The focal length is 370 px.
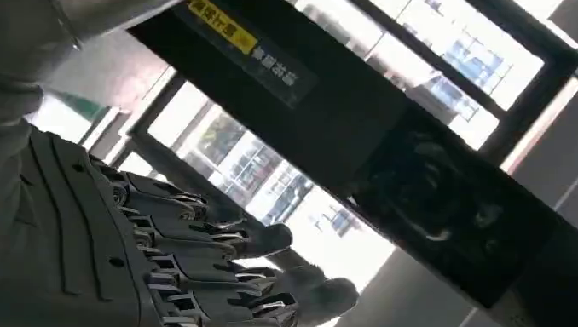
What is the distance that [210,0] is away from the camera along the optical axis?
0.425 metres

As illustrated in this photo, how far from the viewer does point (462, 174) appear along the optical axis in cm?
43.2

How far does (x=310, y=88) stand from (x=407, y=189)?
16.4 cm

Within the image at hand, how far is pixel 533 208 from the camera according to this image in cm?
43.1

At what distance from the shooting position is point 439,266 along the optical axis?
1.428 ft

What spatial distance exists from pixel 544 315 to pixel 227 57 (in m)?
0.473

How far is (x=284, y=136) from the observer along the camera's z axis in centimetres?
43.4

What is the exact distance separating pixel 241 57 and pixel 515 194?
35.5 cm

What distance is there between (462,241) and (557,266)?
111 mm

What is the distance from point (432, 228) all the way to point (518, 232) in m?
0.098

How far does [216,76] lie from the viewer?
43.2 centimetres

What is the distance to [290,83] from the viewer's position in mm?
431

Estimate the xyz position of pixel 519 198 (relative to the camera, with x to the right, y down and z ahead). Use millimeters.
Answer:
(265, 40, 431)

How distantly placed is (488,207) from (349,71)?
0.741 ft

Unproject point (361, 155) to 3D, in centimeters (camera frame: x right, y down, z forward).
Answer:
(8.5, -1.0, 43.4)

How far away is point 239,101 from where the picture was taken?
433 millimetres

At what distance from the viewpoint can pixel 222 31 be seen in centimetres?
42.8

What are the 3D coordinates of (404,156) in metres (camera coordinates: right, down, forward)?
(0.134, -0.009, 0.433)
